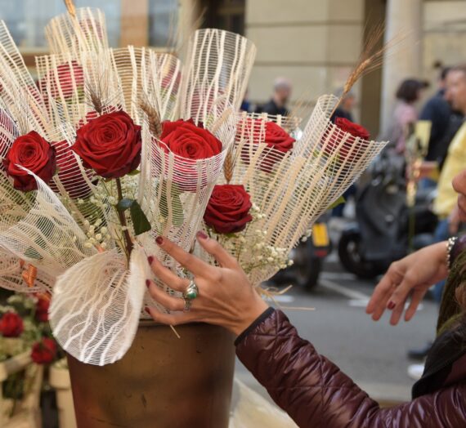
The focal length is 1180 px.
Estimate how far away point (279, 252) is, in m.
1.555
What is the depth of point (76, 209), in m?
1.495
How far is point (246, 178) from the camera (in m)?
1.570
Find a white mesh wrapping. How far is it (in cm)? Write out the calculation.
Position in the image: (293, 180)
Endpoints: (238, 257), (334, 97)
Span in the image = √((334 − 238)² + (257 − 97)²) = 187 px
Actual span ≈ 24.9 cm
Depth = focal length × actual span / span in the image = 1180 × 24.9 / 187 = 157.1 cm
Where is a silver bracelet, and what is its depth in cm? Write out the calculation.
Position in the image: (449, 250)
Endpoints: (448, 269), (452, 236)
Span in the image = √((452 − 448)² + (269 − 236)²) = 33 px
Actual span ≈ 5.4 cm
Depth = focal length × actual span / span in the image = 1180 × 5.4 / 33 = 193.1 cm
